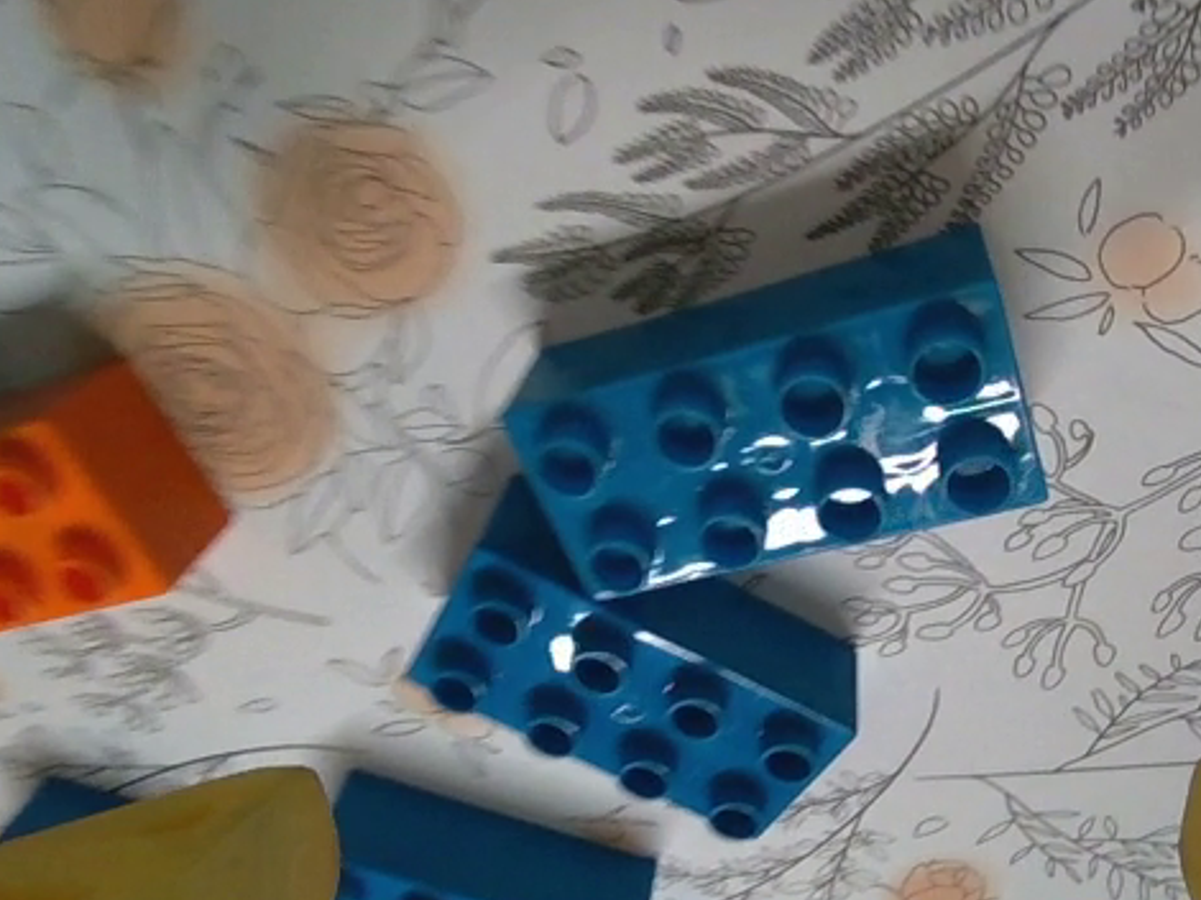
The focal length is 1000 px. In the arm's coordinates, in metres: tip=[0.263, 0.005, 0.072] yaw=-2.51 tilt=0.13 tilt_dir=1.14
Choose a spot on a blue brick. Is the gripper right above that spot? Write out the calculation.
Blue brick: at (836, 407)
Going straight down, the gripper lands at: (790, 541)
Offset right in the picture ≈ 0.006 m
Offset up in the picture ≈ 0.020 m
Picture right, in the arm's axes = (cos(yaw), sin(yaw)) = (cos(-2.51), sin(-2.51)) = (-0.807, -0.590)
Picture up, in the arm's axes = (-sin(yaw), cos(yaw)) = (0.590, -0.807)
Move = offset right × picture right + offset up × picture up = 0.006 × (-0.807, -0.590) + 0.020 × (0.590, -0.807) = (0.007, -0.020) m
Target = tip + move = (0.263, 0.005) + (0.007, -0.020) = (0.270, -0.015) m
Length of the move = √(0.007² + (-0.020)²) = 0.021 m
Lined up (within 0.02 m)? 0.021 ≥ 0.02, so no
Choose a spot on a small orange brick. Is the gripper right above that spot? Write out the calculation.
Small orange brick: at (65, 497)
Going straight down, the gripper lands at: (790, 541)
Offset right in the picture ≈ -0.102 m
Offset up in the picture ≈ 0.001 m
Picture right, in the arm's axes = (cos(yaw), sin(yaw)) = (cos(-2.51), sin(-2.51)) = (-0.807, -0.590)
Picture up, in the arm's axes = (-sin(yaw), cos(yaw)) = (0.590, -0.807)
Move = offset right × picture right + offset up × picture up = -0.102 × (-0.807, -0.590) + 0.001 × (0.590, -0.807) = (0.083, 0.059) m
Target = tip + move = (0.263, 0.005) + (0.083, 0.059) = (0.346, 0.064) m
Length of the move = √(0.083² + 0.059²) = 0.102 m
Lined up (within 0.02 m)? 0.102 ≥ 0.02, so no
